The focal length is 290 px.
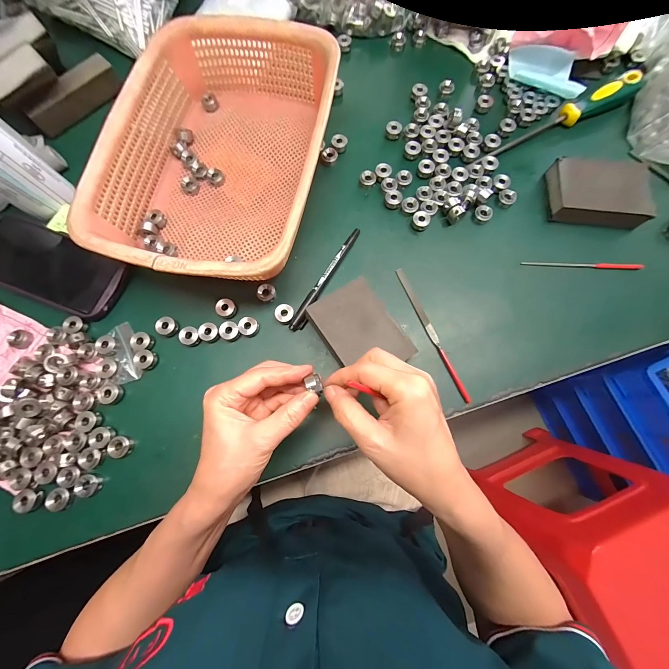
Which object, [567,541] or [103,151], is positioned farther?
[567,541]

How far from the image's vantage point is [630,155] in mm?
358

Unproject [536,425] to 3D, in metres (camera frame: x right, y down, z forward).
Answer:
(0.695, 0.314, 0.999)

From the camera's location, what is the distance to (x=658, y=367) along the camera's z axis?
63.6 cm

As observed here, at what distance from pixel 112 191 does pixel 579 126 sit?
56.4 cm

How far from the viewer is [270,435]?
20.3 cm

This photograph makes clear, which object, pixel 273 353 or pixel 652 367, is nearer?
pixel 273 353

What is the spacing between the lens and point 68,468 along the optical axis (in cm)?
27.1

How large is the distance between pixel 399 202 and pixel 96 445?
1.328 ft

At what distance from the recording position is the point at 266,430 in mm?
205

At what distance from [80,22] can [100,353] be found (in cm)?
46.0

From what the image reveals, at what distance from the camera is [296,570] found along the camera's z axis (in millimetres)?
198

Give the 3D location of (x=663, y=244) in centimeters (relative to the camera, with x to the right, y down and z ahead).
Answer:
(37.4, -10.2, 33.0)

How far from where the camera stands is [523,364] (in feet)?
0.975

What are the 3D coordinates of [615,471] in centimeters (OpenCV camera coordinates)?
(62.5, 30.4, 64.5)

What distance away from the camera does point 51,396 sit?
28.1 cm

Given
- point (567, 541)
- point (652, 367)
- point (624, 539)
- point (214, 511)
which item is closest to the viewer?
point (214, 511)

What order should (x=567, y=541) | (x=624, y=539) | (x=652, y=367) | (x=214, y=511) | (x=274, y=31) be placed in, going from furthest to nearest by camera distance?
(x=652, y=367) → (x=567, y=541) → (x=624, y=539) → (x=274, y=31) → (x=214, y=511)

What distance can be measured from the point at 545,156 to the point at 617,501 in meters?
0.670

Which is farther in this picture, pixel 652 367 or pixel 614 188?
pixel 652 367

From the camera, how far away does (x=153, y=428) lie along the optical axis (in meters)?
0.302

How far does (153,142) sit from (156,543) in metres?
0.403

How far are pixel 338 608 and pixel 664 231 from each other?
49.1 centimetres
